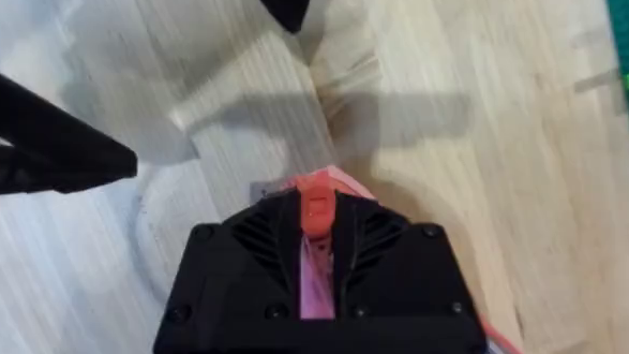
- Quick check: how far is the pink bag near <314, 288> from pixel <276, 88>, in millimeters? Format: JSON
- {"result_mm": 136}
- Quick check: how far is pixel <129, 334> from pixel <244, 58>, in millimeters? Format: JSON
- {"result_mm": 213}
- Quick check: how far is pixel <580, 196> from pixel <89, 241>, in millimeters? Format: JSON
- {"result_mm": 348}
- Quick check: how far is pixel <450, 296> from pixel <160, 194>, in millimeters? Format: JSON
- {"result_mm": 206}
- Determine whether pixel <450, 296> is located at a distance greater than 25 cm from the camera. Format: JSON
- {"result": false}
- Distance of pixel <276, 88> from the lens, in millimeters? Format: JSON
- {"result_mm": 260}
